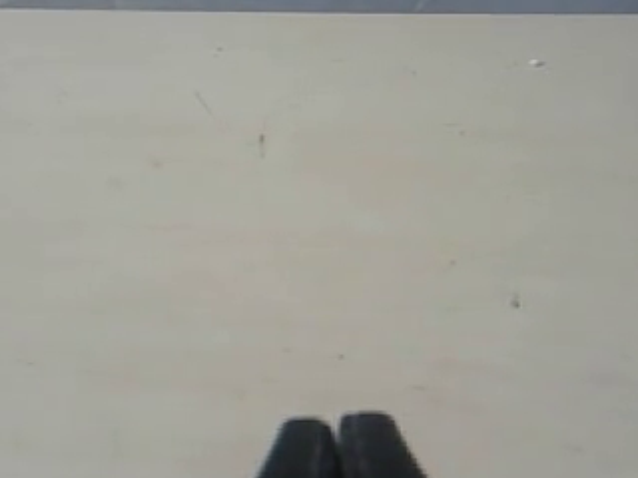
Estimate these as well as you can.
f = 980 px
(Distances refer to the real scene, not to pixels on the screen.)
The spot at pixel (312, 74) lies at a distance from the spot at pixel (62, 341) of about 0.26m.
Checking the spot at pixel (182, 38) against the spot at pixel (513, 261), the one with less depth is the spot at pixel (513, 261).
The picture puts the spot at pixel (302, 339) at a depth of 0.40m.
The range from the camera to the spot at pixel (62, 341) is 0.40m.
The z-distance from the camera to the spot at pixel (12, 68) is 0.62m.
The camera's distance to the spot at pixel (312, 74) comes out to 0.60m.
